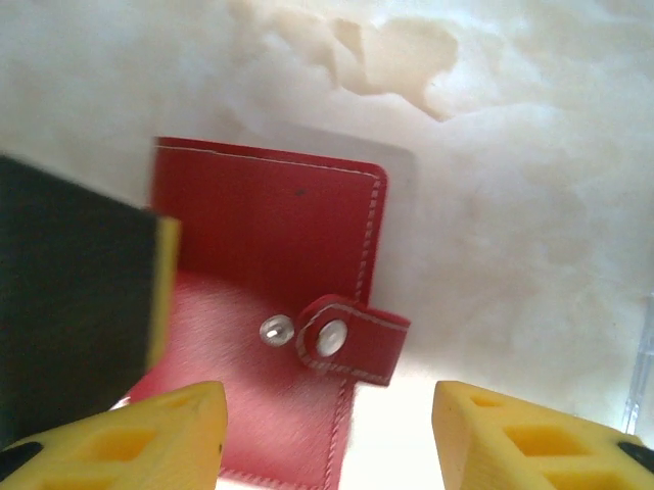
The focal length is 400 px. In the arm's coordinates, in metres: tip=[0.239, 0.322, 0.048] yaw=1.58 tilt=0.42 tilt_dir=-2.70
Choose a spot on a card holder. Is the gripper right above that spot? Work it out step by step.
Card holder: at (271, 306)
Going straight down, the gripper lands at: (344, 365)
Offset right in the image ≈ -0.023 m
Offset up in the image ≈ 0.016 m
Image right, in the arm's axes = (cos(yaw), sin(yaw)) = (cos(1.58), sin(1.58)) = (-0.009, 1.000)
Image up, in the arm's axes = (-sin(yaw), cos(yaw)) = (-1.000, -0.009)
Move = offset right × image right + offset up × image up = -0.023 × (-0.009, 1.000) + 0.016 × (-1.000, -0.009) = (-0.016, -0.023) m
Target = tip + move = (0.239, 0.322) + (-0.016, -0.023) = (0.223, 0.299) m
Distance to move = √((-0.016)² + (-0.023)²) = 0.028 m
Lined up (within 0.02 m)? 0.028 ≥ 0.02, so no
